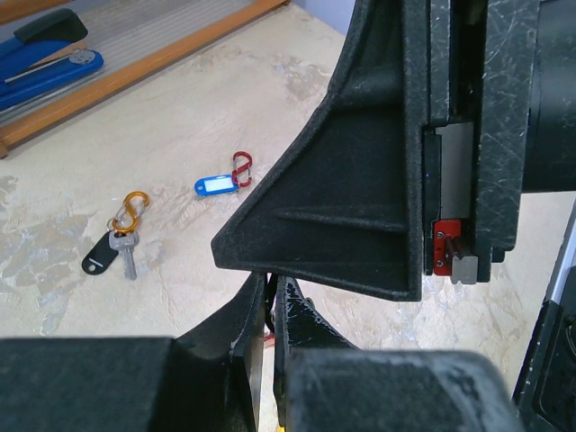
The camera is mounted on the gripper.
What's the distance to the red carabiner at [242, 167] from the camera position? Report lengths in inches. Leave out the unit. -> 15.8
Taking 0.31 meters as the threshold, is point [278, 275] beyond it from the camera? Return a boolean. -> false
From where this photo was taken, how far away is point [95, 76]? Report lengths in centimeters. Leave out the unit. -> 42.0
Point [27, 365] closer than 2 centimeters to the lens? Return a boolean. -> false
